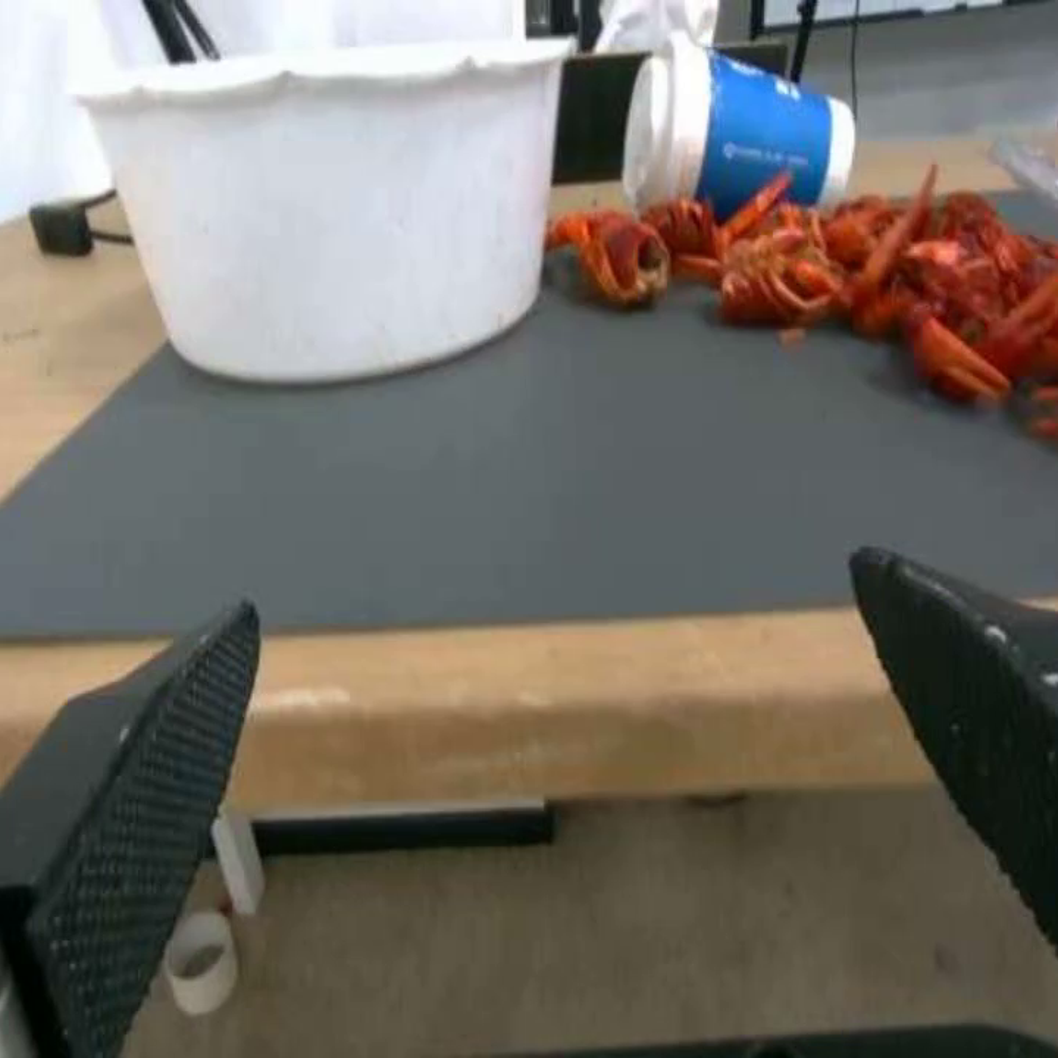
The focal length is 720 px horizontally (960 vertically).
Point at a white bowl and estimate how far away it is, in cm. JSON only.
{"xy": [337, 210], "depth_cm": 26.2}
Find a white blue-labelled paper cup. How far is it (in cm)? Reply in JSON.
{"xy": [719, 122], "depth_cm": 39.7}
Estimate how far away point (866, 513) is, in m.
0.199
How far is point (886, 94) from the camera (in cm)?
246.8
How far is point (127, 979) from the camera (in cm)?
8.0
